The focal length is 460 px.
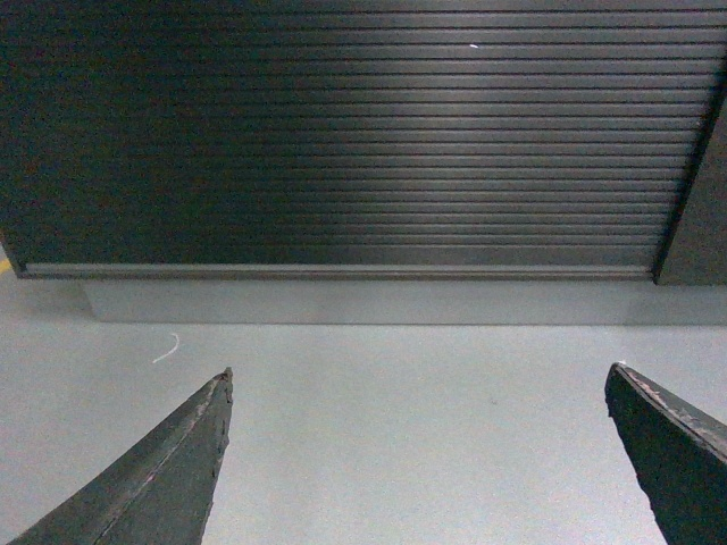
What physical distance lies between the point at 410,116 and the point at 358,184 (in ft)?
0.488

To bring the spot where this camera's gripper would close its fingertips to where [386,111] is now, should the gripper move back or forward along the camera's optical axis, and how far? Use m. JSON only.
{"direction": "forward", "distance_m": 0.653}

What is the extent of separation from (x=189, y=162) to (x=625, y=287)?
2.939ft

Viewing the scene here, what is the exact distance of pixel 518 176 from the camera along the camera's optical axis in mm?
797

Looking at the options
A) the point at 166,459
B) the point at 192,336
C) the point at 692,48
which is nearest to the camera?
the point at 166,459

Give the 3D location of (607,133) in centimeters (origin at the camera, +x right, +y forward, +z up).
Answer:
(39.3, 77.6, 25.2)

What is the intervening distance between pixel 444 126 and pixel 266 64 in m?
0.303

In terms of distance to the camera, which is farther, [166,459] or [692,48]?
[692,48]

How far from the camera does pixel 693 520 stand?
7.4 cm

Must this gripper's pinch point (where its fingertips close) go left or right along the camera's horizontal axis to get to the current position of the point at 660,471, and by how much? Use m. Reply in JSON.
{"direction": "right", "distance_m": 0.041}

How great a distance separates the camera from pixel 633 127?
77.3cm

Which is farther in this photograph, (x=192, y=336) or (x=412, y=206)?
(x=192, y=336)

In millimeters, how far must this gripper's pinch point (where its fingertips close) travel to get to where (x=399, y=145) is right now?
725

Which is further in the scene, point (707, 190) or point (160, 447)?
point (707, 190)

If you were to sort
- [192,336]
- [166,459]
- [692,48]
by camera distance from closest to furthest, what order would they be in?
1. [166,459]
2. [692,48]
3. [192,336]

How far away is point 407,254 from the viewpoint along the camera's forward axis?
0.910 m

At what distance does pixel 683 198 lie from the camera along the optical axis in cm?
82.3

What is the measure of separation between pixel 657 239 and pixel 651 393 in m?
0.933

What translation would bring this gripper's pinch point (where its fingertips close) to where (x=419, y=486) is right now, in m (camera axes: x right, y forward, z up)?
(0.064, 0.623, -0.299)

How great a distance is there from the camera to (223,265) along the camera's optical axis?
0.940 metres

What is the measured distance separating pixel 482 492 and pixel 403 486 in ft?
0.398

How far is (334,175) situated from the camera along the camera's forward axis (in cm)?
81.7

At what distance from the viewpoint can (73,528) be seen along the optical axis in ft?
0.205

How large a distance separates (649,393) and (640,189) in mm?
873

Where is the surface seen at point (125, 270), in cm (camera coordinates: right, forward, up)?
(-51.5, 95.5, 2.4)

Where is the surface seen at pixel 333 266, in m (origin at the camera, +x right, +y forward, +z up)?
(-0.081, 0.933, 0.033)

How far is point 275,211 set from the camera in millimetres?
862
